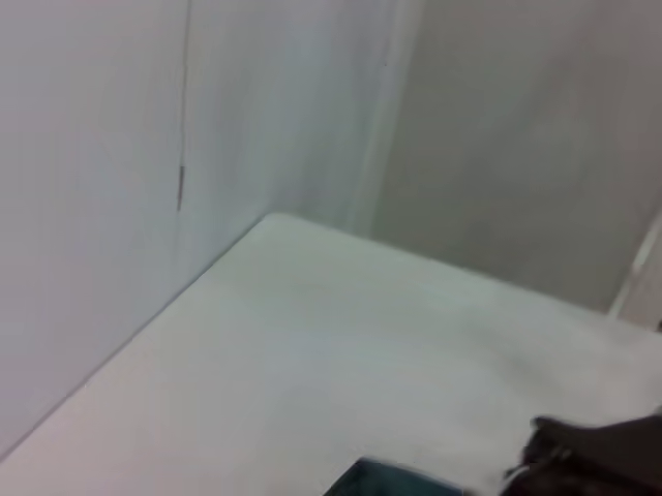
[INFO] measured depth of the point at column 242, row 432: 0.487m
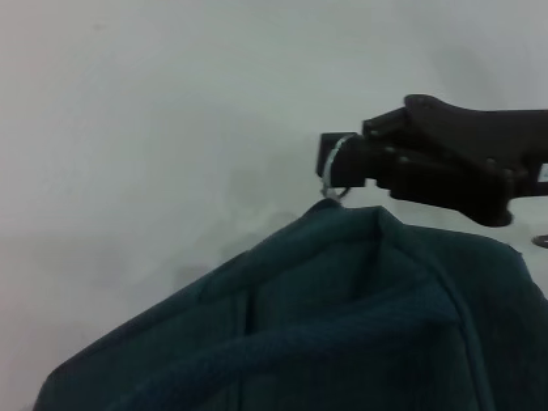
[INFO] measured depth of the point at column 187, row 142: 0.470m
